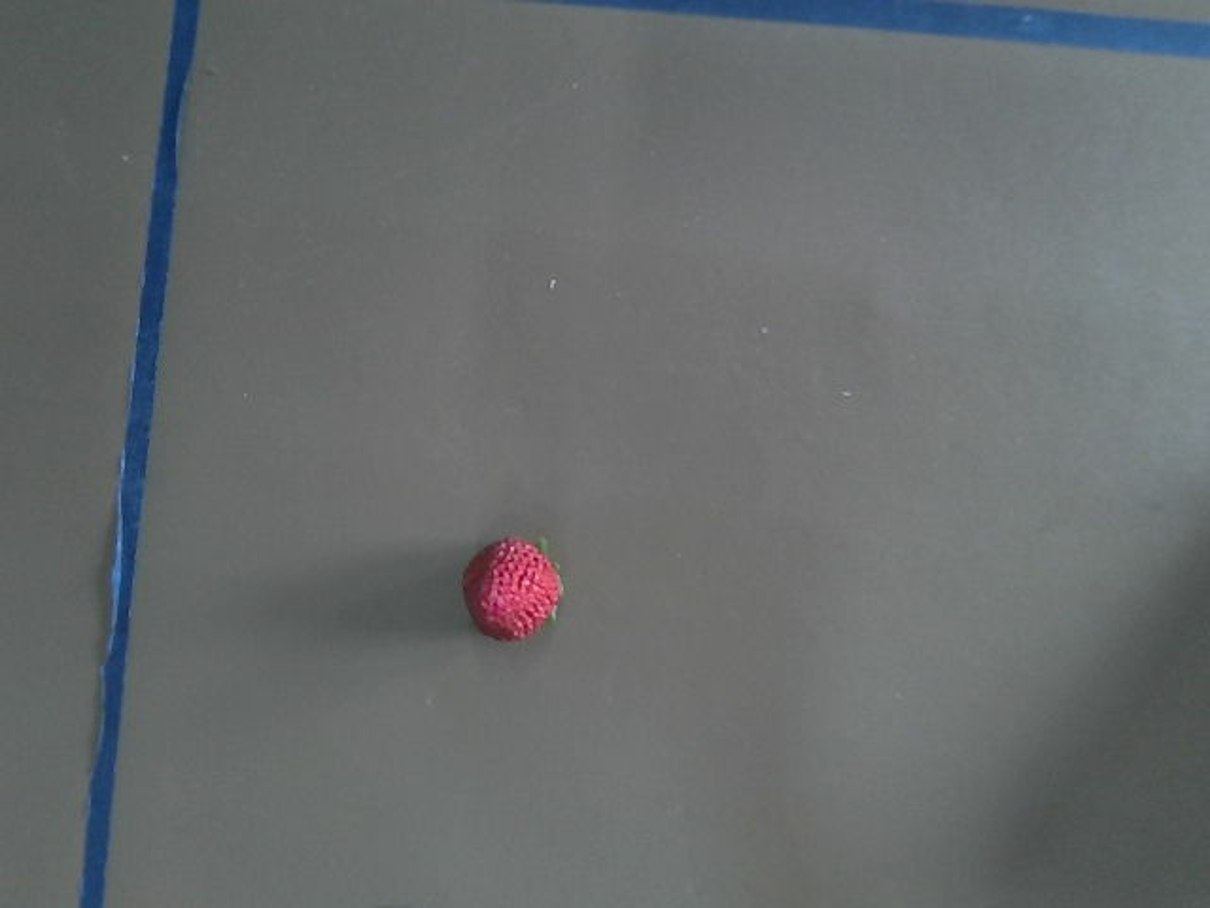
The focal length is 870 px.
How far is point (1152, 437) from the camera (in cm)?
26.2
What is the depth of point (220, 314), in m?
0.307
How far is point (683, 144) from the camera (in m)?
0.279
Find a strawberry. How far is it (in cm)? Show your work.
Position in the image: (511, 581)
Opposite edges: (470, 617), (551, 561)
Size in the image = sqrt((551 - 470)^2 + (617 - 561)^2) = 98 px
Physical size: about 3.1 cm
Depth = focal length * physical size / size in the image = 870 * 3.1 / 98 = 27.5 cm
